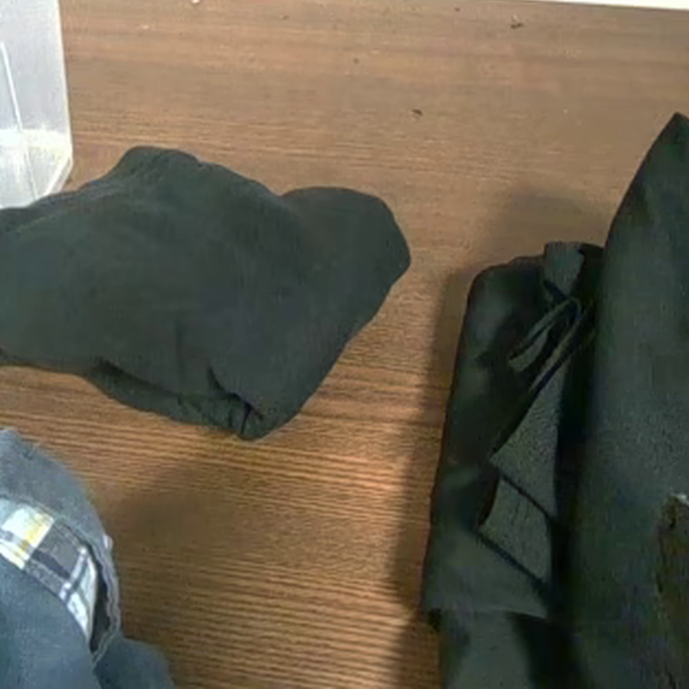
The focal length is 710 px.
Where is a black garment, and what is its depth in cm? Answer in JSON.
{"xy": [181, 284], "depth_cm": 26.9}
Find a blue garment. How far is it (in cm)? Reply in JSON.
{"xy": [18, 630], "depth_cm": 13.9}
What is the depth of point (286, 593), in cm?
22.7
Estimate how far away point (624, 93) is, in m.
0.459
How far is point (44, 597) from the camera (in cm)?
14.3
